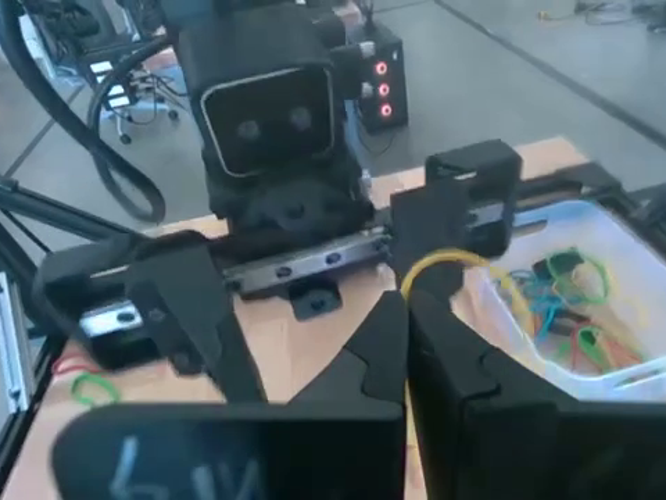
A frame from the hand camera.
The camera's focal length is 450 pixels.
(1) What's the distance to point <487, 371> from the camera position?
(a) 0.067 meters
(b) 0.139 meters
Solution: a
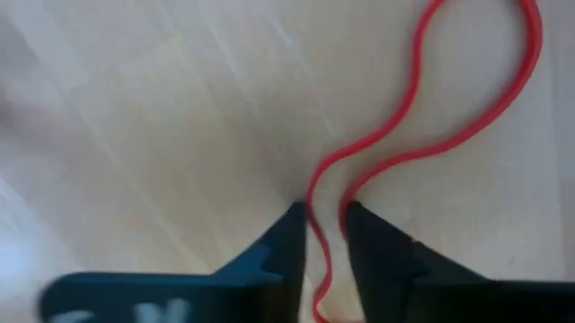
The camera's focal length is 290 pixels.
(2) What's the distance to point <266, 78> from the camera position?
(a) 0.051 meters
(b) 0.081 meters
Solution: b
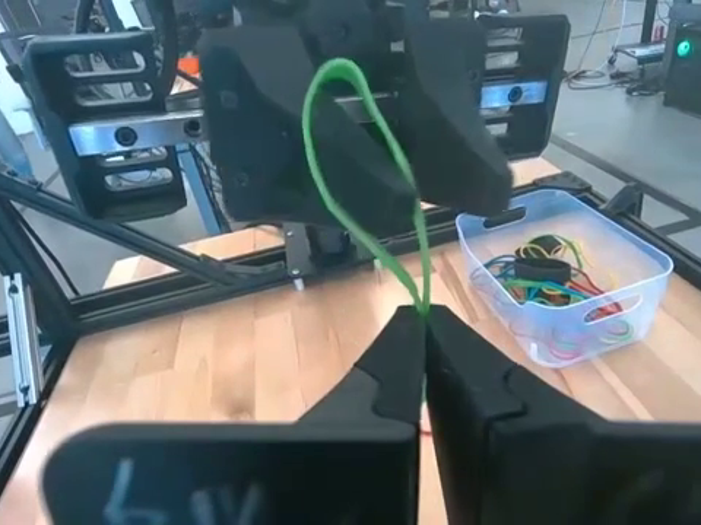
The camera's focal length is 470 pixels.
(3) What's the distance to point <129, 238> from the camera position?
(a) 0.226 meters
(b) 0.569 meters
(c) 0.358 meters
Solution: b
